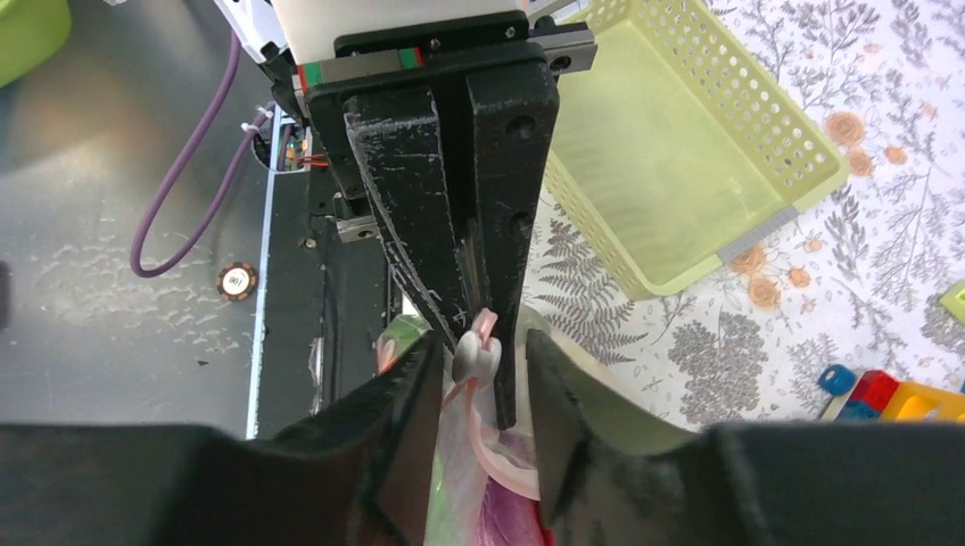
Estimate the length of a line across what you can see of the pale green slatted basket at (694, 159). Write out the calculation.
Real span ≈ 21.4 cm
Edges: (563, 205), (758, 63)
Span in the image = √((758 - 563)² + (205 - 63)²) = 241 px
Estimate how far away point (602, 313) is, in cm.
47.1
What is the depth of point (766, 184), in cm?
49.4
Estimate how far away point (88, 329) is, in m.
0.49
